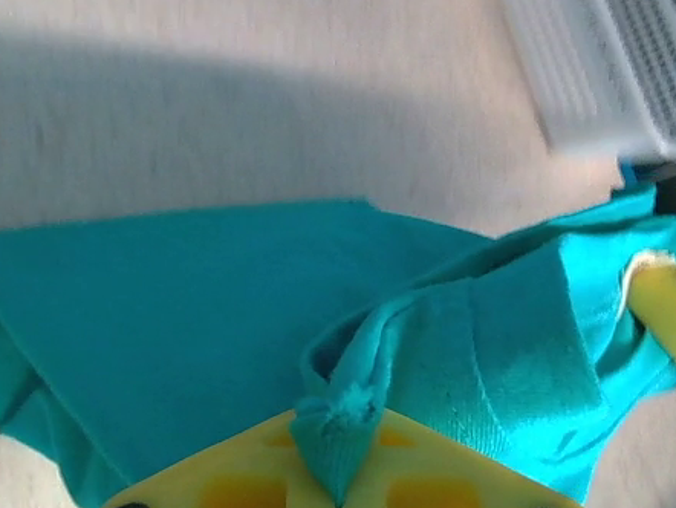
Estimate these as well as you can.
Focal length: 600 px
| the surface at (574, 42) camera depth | 54 centimeters. |
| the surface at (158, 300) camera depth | 25 centimeters. |
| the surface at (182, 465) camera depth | 7 centimeters. |
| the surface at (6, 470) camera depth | 23 centimeters. |
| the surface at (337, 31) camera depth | 43 centimeters. |
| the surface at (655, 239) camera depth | 20 centimeters. |
